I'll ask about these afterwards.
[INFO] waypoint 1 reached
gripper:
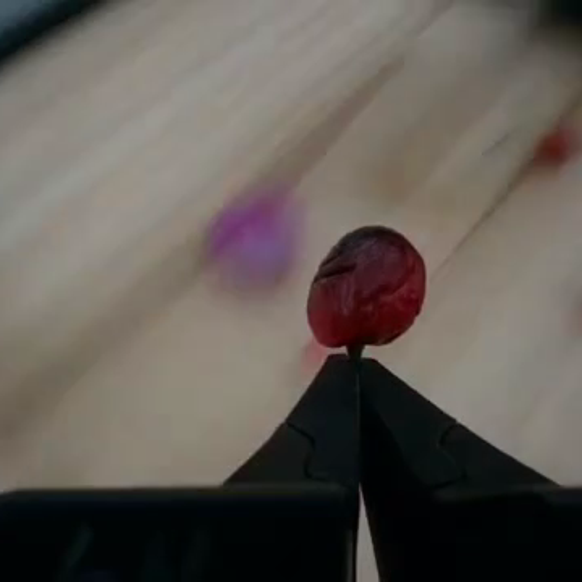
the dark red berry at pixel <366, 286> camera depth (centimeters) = 10
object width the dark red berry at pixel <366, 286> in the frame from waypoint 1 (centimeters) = 2
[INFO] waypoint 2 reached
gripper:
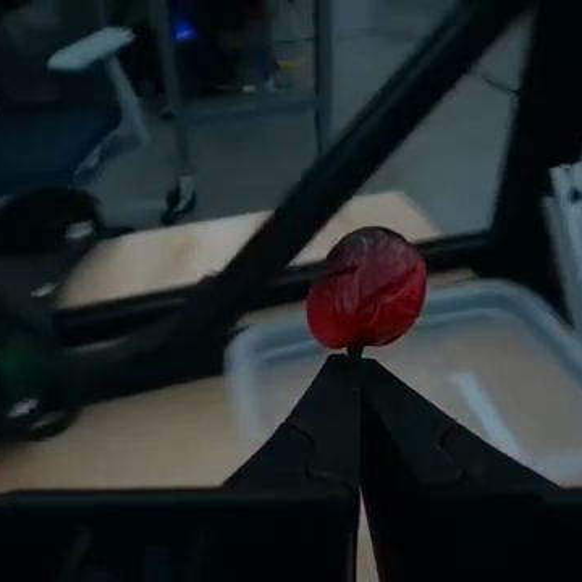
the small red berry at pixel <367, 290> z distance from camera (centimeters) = 10
